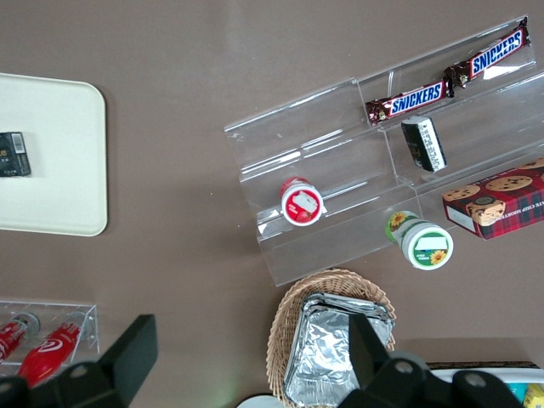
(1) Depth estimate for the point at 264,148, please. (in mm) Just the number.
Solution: 569
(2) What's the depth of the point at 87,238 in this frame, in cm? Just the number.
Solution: 61
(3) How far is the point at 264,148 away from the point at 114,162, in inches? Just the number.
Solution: 10
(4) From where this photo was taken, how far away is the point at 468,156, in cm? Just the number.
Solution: 58
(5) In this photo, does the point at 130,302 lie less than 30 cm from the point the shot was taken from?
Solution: No
